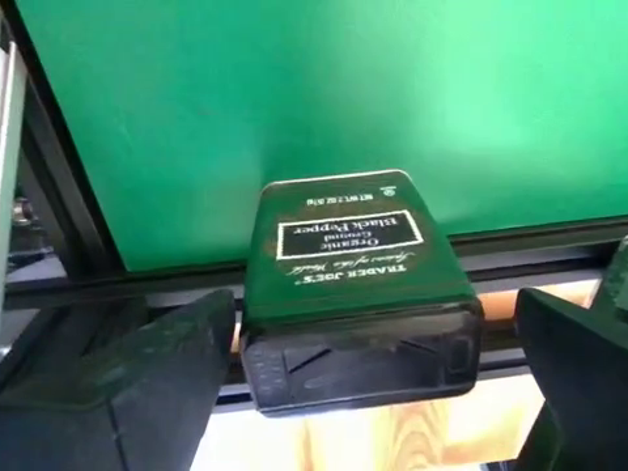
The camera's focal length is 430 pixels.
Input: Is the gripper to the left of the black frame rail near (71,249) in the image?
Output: No
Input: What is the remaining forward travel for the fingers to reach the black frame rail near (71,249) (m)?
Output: The black frame rail near (71,249) is 0.064 m ahead.
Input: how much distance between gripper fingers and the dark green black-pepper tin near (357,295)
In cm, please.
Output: 0.9 cm.
